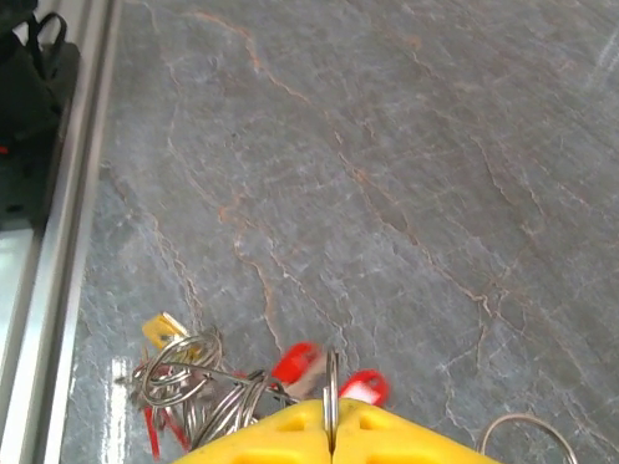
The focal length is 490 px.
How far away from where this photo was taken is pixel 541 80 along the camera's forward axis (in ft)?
1.382

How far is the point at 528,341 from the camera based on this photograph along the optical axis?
276mm

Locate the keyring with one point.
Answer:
[331,373]

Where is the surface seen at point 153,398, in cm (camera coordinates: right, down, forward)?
(-7.9, 8.5, 25.1)

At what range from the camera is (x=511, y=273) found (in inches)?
11.95

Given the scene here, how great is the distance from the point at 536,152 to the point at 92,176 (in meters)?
0.331

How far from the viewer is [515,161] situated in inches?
14.28

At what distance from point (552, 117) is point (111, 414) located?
1.257 feet

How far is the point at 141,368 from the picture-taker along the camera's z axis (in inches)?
10.62

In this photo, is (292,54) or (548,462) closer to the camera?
(548,462)

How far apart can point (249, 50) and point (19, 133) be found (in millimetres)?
203

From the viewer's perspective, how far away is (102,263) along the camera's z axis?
1.026ft

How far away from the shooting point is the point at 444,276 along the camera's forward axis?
0.303m

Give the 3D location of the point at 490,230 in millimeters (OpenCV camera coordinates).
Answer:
(122, -1, 323)

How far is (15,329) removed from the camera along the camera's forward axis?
28.8 cm

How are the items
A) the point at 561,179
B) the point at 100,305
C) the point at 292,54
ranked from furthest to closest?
the point at 292,54, the point at 561,179, the point at 100,305

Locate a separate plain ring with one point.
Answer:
(533,455)

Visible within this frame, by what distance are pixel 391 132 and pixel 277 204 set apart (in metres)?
0.114

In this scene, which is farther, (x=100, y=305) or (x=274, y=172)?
(x=274, y=172)
